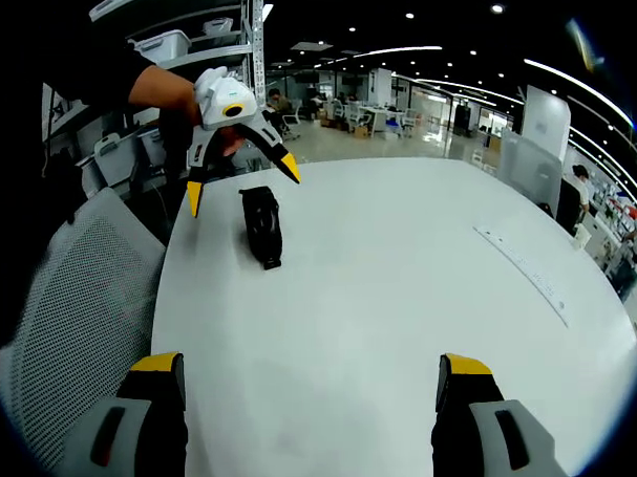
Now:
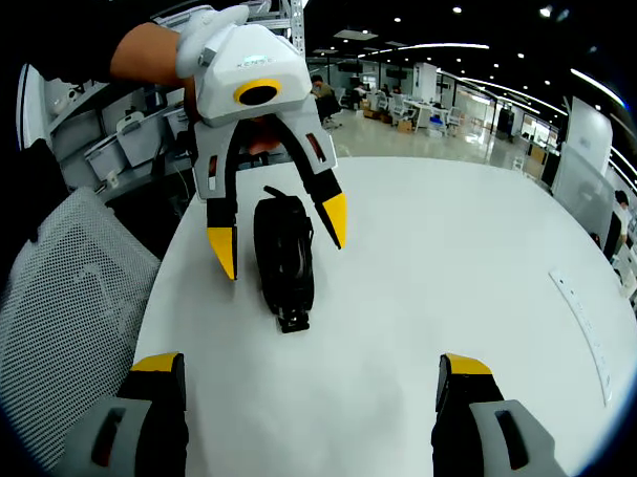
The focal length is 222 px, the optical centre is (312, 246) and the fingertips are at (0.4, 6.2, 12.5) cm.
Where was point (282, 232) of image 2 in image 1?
[260, 203]
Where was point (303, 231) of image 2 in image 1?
[273, 204]
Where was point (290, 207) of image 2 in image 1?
[265, 191]
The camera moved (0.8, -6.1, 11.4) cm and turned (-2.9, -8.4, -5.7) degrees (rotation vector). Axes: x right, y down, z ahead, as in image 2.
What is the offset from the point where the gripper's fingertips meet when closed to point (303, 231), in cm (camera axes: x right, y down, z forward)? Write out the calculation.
In image 1: (273, 204)
Lens distortion: small
With the camera's turn undone = (273, 204) rotated by (2.9, 8.4, 5.7) degrees = (311, 191)
Shift in y = 191 - 231 = -40 px
Pixels from centre = 191 - 246 = -55 px
Depth = (focal length * move down - pixels from centre * move ahead) / shift = (222 * (-6.1) - (-55) * 11.4) / (-40) = (-1354.2 - (-627)) / (-40) = -727.2 / (-40) = 18.2 cm
Right of the camera = (x - centre x) * depth / focal length = (303 - 312) * 18.2 / 222 = -0.7 cm
Down from the camera = (y - centre y) * depth / focal length = (231 - 246) * 18.2 / 222 = -1.2 cm
From the fingertips = (right, down, depth) - fingertips = (-0.7, -1.2, 18.2) - (0.4, 6.2, 12.5) = (-1.1, -7.4, 5.7) cm
Would the fingertips close on that exact spot? no
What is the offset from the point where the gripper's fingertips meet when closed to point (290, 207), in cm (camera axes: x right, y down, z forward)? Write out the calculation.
In image 1: (265, 191)
Lens distortion: small
With the camera's turn undone = (265, 191) rotated by (2.9, 8.4, 5.7) degrees = (304, 177)
Shift in y = 177 - 207 = -30 px
Pixels from centre = 177 - 246 = -69 px
Depth = (focal length * move down - pixels from centre * move ahead) / shift = (222 * (-6.1) - (-69) * 11.4) / (-30) = (-1354.2 - (-786.6)) / (-30) = -567.6 / (-30) = 18.9 cm
Right of the camera = (x - centre x) * depth / focal length = (290 - 312) * 18.9 / 222 = -1.9 cm
Down from the camera = (y - centre y) * depth / focal length = (207 - 246) * 18.9 / 222 = -3.3 cm
From the fingertips = (right, down, depth) - fingertips = (-1.9, -3.3, 18.9) - (0.4, 6.2, 12.5) = (-2.3, -9.5, 6.4) cm
Would the fingertips close on that exact spot? no
